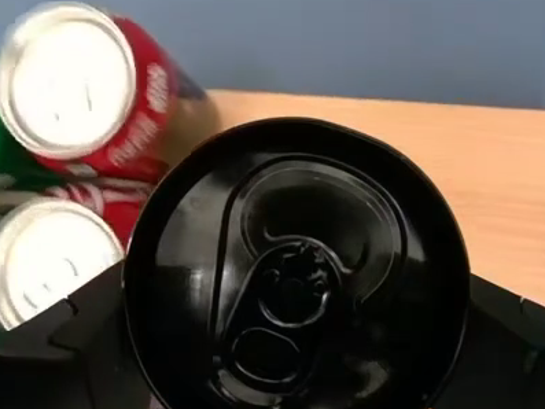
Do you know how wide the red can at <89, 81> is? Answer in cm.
Maybe 6.7cm.

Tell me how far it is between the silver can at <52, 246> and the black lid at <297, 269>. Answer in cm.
roughly 12.1cm

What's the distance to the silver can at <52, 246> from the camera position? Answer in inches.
Maybe 6.7in.

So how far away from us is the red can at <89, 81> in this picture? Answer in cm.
Maybe 16.7cm.

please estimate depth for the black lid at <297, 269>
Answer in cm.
The black lid at <297, 269> sits about 8.0cm away.

